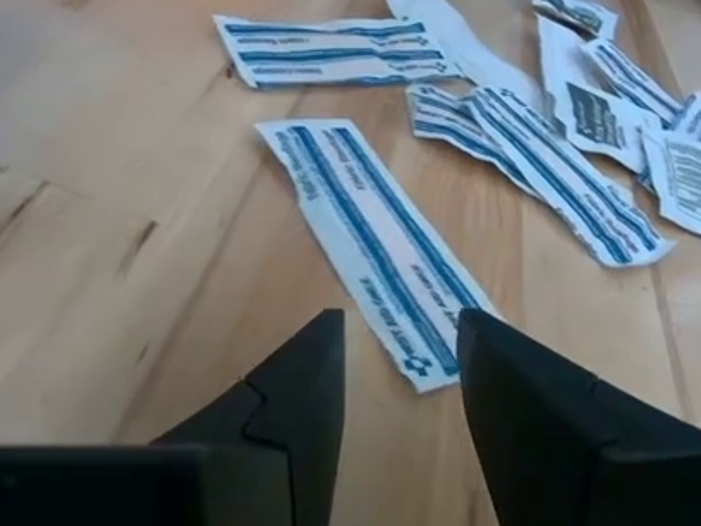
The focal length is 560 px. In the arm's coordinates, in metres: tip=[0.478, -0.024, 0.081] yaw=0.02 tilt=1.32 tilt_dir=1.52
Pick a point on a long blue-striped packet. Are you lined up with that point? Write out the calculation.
Long blue-striped packet: at (370, 248)
Where the gripper would land, going straight down: (382, 387)
Offset right in the picture ≈ -0.004 m
Offset up in the picture ≈ 0.037 m
Picture right, in the arm's axes = (cos(yaw), sin(yaw)) = (cos(0.02), sin(0.02)) = (1.000, 0.020)
Picture up, in the arm's axes = (-sin(yaw), cos(yaw)) = (-0.020, 1.000)
Move = offset right · picture right + offset up · picture up = -0.004 · (1.000, 0.020) + 0.037 · (-0.020, 1.000) = (-0.005, 0.037) m
New position = tip + move = (0.478, -0.024) + (-0.005, 0.037) = (0.473, 0.013) m
Distance to move = √((-0.005)² + 0.037²) = 0.037 m
Lined up (within 0.02 m)? 0.037 ≥ 0.02, so no
